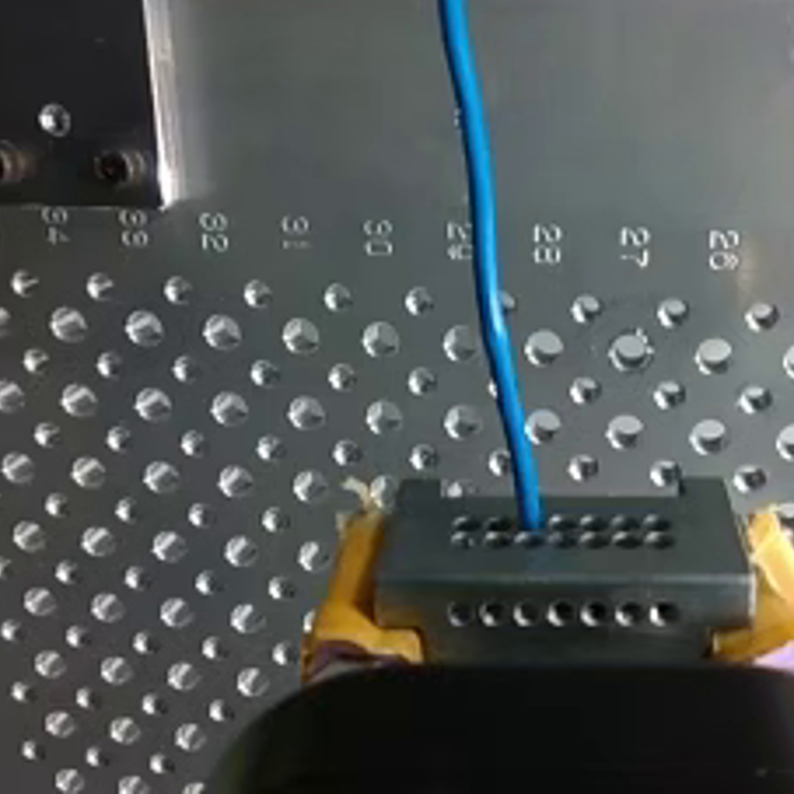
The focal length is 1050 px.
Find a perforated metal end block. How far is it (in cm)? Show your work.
Pixel: (613, 589)
Opposite edges: (379, 571), (750, 571)
Apparent size = 750 - 379 = 371 px
Real size ≈ 4.0 cm
Distance from the camera = focal length * real size / apparent size = 1050 * 4.0 / 371 = 11.3 cm
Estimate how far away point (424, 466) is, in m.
0.265
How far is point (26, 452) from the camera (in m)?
0.278
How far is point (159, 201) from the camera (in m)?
0.245
